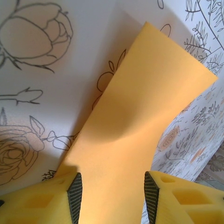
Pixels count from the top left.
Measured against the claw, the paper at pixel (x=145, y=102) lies right.
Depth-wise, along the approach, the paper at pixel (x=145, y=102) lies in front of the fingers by 15 millimetres.
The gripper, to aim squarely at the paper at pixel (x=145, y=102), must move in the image up.
